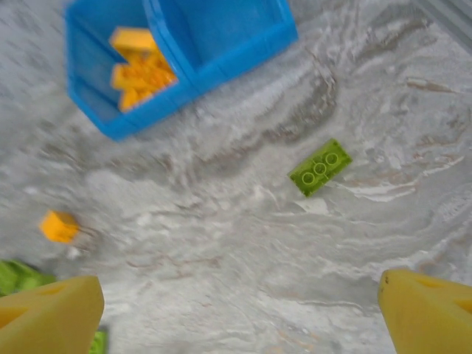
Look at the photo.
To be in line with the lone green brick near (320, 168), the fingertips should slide 9.4 cm to the right.
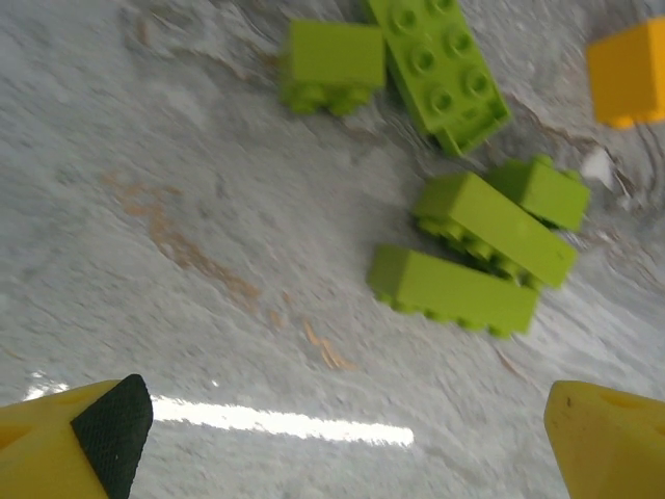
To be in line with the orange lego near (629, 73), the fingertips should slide 13.1 cm to the right.
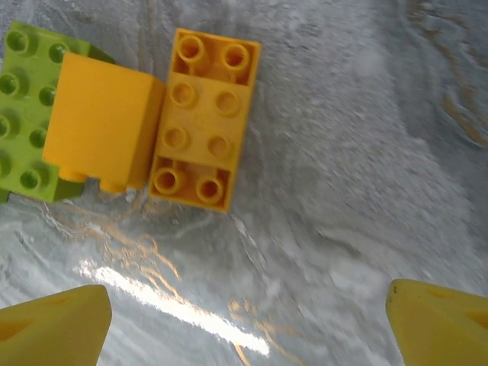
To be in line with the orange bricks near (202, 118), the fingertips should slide 1.7 cm to the left.
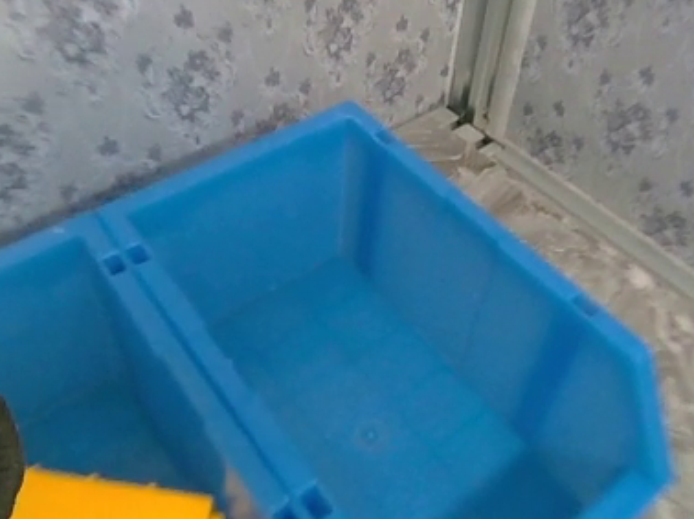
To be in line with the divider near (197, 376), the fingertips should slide 6.2 cm to the left.
